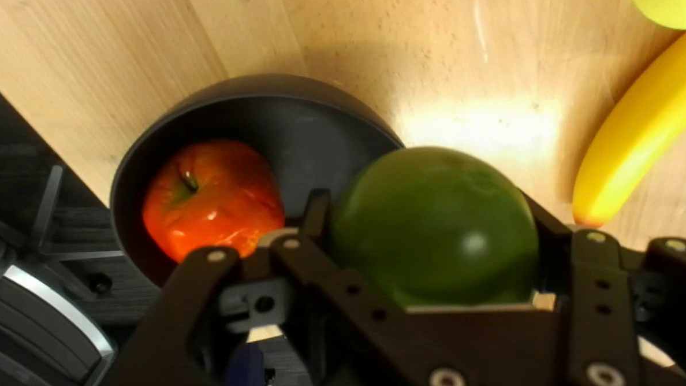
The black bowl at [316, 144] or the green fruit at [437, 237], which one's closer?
The closer one is the green fruit.

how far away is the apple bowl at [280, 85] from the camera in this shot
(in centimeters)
Approximately 19.2 centimeters.

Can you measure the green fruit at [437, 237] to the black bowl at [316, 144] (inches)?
Best guess: 6.4 inches.

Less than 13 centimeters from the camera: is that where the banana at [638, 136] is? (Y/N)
N

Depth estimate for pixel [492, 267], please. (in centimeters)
That's 11.9 centimeters.

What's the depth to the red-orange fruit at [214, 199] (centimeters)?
About 22.1 centimeters from the camera.

